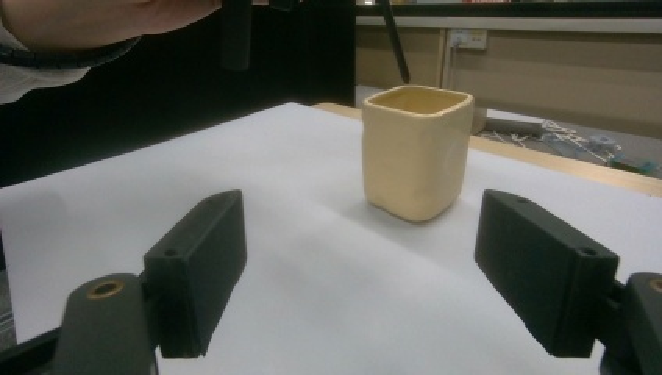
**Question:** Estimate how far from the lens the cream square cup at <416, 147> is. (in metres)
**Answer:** The camera is 0.284 m from the cream square cup at <416, 147>.

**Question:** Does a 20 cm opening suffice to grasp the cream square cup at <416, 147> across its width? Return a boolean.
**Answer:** True

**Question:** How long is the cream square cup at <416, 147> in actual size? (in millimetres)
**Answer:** About 136 mm.

